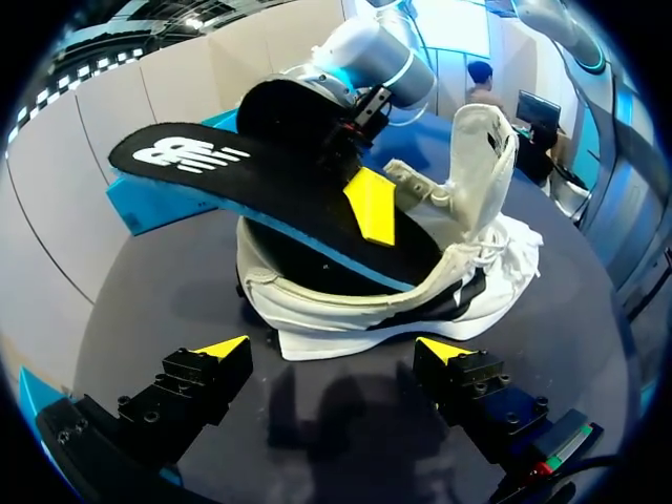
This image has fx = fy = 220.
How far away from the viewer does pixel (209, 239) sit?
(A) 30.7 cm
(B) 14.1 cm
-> (A) 30.7 cm
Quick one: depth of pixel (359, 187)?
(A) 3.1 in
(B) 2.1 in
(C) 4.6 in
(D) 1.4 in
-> (C) 4.6 in
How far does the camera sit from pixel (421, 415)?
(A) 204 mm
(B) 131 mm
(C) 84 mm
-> (B) 131 mm
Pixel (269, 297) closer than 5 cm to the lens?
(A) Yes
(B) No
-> (B) No
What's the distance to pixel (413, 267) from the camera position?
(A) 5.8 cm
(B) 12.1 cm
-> (B) 12.1 cm
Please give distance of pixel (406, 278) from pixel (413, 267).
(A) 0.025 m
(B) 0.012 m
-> (B) 0.012 m
